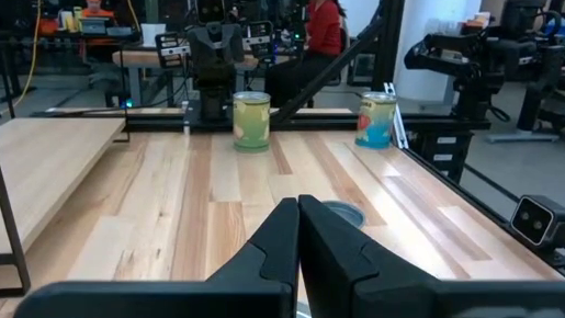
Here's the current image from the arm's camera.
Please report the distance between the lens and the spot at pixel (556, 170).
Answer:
Around 2673 millimeters.
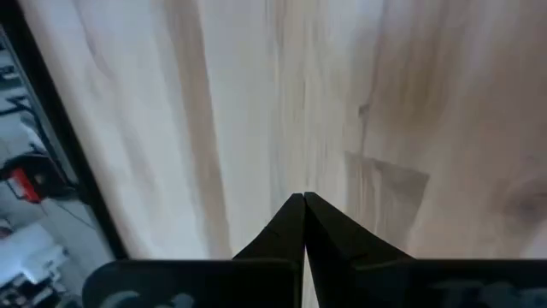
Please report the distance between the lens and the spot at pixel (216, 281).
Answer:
Around 36 millimeters.
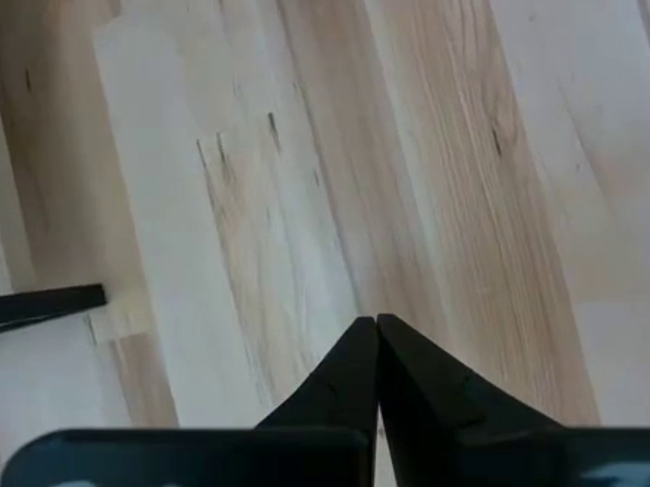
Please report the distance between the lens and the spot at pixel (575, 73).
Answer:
Around 162 millimeters.
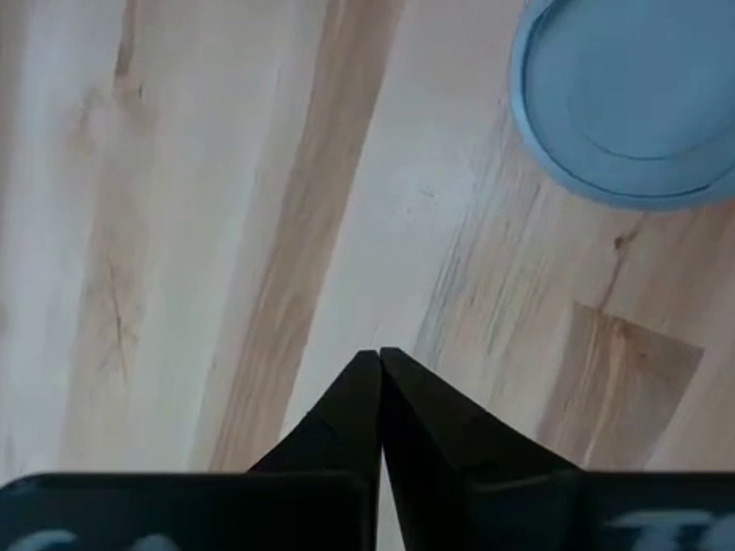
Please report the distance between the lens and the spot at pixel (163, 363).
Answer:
Around 251 millimeters.
